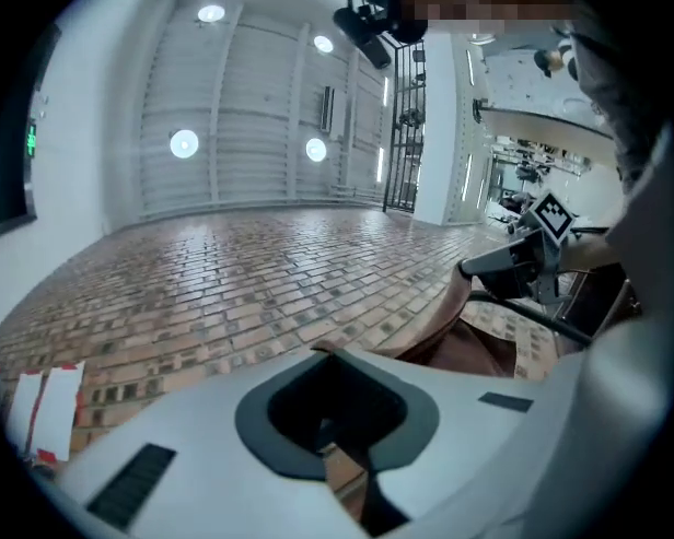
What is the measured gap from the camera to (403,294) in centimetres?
65.2

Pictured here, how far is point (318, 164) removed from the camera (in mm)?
4205

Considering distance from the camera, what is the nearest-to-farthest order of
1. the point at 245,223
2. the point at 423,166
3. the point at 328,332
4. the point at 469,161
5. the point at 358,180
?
the point at 328,332, the point at 245,223, the point at 423,166, the point at 469,161, the point at 358,180

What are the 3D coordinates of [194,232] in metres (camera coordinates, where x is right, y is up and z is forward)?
(-1.372, 0.352, 1.259)

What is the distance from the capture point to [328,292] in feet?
2.05

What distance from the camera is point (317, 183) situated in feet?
14.53

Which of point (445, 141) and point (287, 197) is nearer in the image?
point (445, 141)

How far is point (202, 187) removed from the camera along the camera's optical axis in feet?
8.71

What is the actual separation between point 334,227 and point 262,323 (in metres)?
1.36

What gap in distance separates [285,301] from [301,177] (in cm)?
443.9

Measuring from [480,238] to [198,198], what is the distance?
552.7cm

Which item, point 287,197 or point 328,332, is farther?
point 287,197

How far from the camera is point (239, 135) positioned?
270.4 cm

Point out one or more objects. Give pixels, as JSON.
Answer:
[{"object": "rail", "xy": [530, 316]}, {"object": "cloth", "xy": [465, 339]}]

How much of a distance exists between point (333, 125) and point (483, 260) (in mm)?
5337

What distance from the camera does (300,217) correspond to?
2150mm

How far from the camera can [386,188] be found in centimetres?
366.4

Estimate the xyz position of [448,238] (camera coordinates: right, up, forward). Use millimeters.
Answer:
(1371, 371, 1804)
